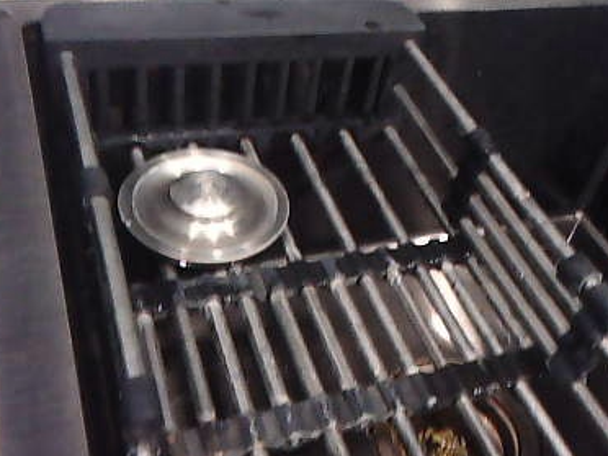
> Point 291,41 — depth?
40.9 cm
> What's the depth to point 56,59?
37.4 cm
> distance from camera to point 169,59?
39.7 cm
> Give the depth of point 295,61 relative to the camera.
42.3 cm
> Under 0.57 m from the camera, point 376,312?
yes
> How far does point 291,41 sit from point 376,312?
15.8 cm
